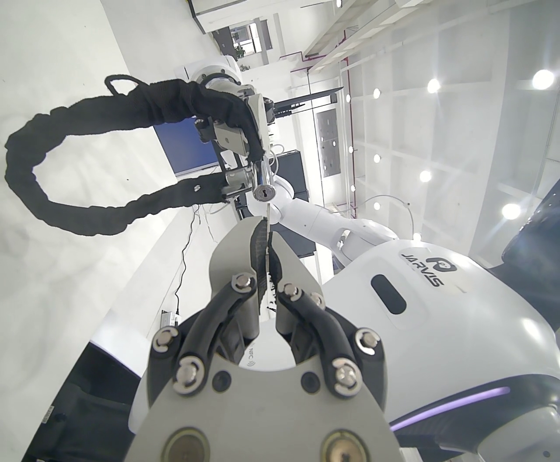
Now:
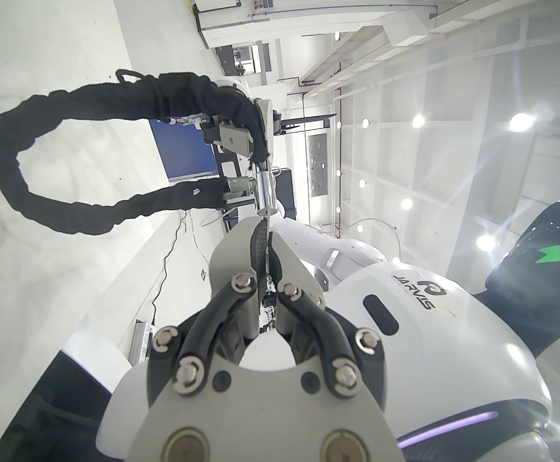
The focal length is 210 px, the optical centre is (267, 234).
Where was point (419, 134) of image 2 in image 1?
[435, 100]
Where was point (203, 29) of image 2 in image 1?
[197, 14]
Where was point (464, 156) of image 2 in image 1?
[485, 120]
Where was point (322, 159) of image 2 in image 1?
[332, 136]
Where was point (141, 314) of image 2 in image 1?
[166, 305]
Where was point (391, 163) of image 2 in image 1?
[406, 134]
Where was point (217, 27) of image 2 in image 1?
[212, 10]
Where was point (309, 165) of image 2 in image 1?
[319, 144]
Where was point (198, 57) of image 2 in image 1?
[196, 44]
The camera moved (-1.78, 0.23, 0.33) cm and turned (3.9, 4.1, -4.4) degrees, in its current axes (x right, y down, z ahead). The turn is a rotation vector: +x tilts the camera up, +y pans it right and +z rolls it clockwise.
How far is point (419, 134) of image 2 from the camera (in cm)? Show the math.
In image 1: (435, 100)
Lens distortion: too large to triangulate
Depth by eye ≈ 377.6 cm
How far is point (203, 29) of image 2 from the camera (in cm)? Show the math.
In image 1: (197, 14)
Lens distortion: too large to triangulate
Depth by eye ≈ 376.2 cm
